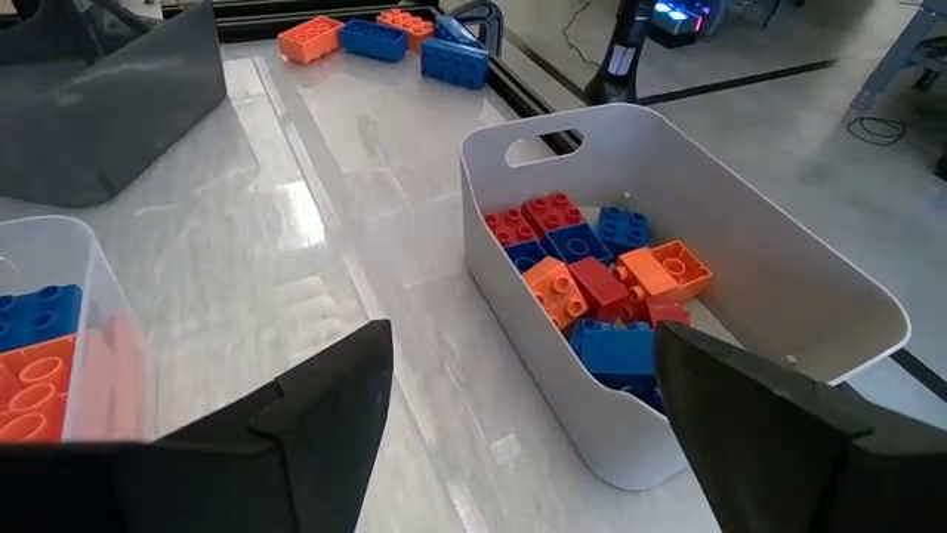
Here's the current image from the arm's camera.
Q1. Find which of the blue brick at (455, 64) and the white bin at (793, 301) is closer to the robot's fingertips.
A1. the white bin

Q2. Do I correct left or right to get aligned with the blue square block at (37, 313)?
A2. left

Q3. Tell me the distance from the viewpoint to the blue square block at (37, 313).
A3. ~205 millimetres

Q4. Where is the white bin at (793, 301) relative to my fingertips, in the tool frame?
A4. right: 155 millimetres, down: 48 millimetres, forward: 128 millimetres

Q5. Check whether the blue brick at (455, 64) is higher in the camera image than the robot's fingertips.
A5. yes

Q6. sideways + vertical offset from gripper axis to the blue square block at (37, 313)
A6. left: 198 millimetres, down: 36 millimetres

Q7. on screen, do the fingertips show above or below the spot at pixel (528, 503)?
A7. above

